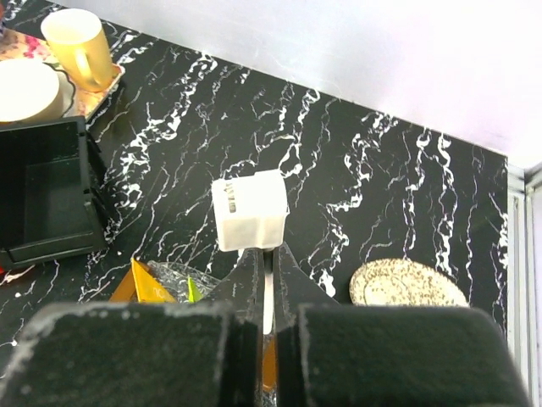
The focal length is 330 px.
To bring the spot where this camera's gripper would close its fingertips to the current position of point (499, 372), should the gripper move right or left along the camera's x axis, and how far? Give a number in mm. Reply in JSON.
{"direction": "right", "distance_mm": 23}

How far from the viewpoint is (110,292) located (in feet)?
1.397

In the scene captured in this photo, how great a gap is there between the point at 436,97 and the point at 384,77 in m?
0.095

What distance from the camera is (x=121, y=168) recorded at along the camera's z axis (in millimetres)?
510

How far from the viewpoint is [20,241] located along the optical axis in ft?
1.419

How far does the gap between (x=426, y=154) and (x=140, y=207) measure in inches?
19.15

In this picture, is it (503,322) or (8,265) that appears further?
(503,322)

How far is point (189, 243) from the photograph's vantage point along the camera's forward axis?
467 mm

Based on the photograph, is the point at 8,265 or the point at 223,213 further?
the point at 8,265

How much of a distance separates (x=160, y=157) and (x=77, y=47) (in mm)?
191

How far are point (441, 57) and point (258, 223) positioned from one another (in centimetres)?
53.2

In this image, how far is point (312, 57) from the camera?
0.575 meters

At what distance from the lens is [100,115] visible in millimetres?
550

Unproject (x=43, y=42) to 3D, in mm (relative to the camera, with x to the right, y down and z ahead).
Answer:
(-424, -302, 603)

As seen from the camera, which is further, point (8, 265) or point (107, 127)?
point (107, 127)

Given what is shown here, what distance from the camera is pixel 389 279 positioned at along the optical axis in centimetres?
46.7

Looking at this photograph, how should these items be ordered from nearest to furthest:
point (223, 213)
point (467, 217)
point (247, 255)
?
point (223, 213)
point (247, 255)
point (467, 217)

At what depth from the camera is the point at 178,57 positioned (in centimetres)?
63.2

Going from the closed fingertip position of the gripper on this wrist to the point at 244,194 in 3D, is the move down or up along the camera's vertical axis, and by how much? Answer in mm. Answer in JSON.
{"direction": "up", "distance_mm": 23}

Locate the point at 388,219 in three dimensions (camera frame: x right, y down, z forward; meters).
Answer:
(0.178, 0.019, 0.518)

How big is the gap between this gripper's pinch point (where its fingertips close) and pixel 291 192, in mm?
377

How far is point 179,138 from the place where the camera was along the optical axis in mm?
546

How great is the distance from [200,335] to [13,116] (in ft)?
1.809

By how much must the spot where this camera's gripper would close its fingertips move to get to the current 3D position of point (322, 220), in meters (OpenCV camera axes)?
(0.074, 0.002, 0.356)

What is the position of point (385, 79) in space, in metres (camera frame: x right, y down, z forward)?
(0.190, -0.218, 0.563)

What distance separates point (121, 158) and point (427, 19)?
0.496 m

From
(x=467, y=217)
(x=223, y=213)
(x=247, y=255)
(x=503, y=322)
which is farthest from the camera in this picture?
(x=467, y=217)
